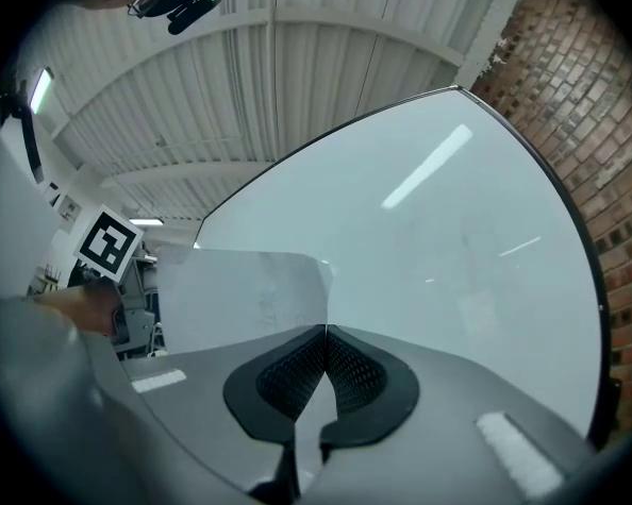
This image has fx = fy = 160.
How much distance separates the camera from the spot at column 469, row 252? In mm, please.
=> About 125mm.
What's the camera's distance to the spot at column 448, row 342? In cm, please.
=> About 11.4cm.
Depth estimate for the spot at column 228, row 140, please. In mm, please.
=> About 1474mm.
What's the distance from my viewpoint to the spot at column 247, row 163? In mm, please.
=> About 1761mm.
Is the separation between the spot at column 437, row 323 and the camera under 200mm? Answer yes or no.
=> Yes.
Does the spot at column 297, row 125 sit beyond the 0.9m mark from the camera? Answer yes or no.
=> Yes.
